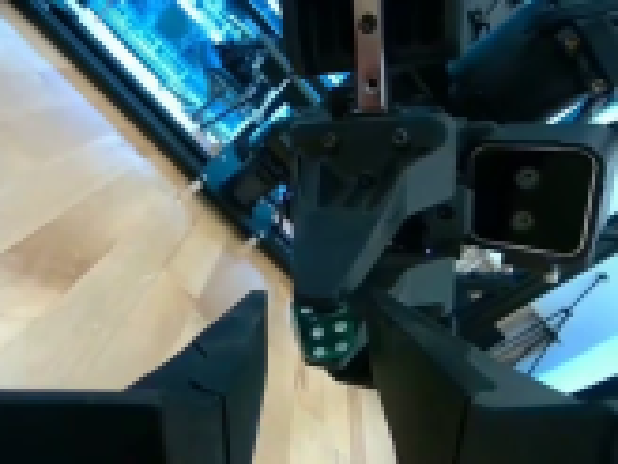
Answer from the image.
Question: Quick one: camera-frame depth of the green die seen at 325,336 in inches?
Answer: 4.9

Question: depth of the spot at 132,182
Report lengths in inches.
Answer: 17.6

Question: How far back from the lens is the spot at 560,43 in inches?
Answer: 7.7

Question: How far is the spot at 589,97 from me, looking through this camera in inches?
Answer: 8.1

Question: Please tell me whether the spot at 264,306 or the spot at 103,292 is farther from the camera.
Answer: spot at 103,292

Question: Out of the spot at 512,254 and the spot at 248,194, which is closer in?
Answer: spot at 512,254

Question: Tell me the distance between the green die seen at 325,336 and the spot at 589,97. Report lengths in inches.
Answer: 7.0

